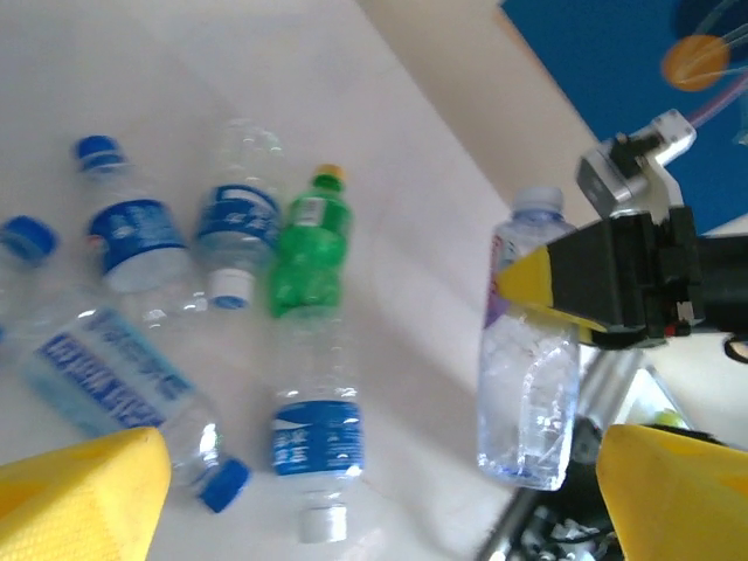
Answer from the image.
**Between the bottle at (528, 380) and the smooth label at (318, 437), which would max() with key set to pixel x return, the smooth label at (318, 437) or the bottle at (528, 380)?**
the bottle

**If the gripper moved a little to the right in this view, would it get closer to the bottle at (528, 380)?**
yes

